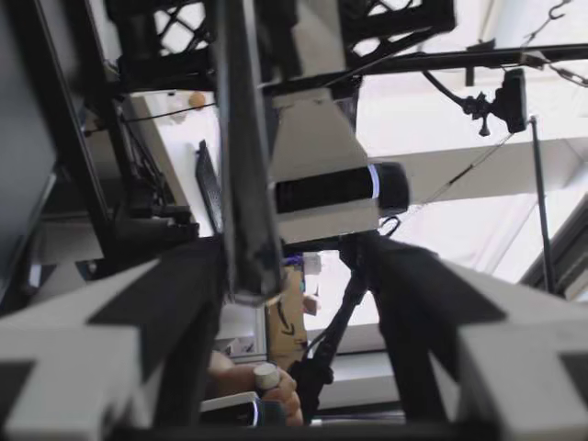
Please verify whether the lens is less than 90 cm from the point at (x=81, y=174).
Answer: yes
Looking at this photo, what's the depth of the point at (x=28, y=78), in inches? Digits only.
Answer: 23.4
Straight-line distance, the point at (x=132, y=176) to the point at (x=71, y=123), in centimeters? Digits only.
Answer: 22.7
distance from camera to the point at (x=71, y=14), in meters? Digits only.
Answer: 0.734
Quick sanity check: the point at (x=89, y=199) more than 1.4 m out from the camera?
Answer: no
